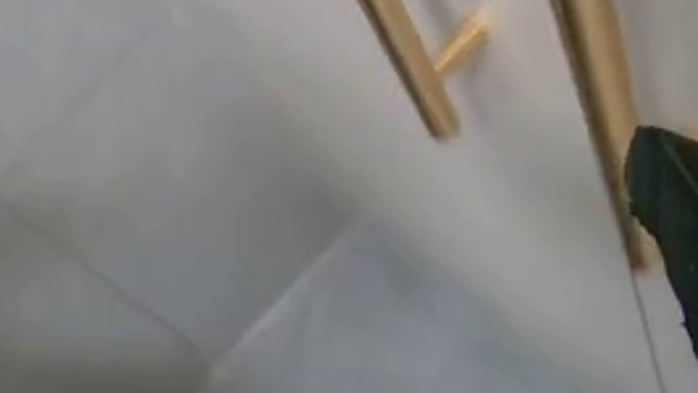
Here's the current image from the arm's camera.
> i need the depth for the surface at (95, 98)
Roughly 63.9 cm.
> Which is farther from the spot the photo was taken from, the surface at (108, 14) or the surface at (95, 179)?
It would be the surface at (95, 179).
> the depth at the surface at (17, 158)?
Looks like 64.2 cm.
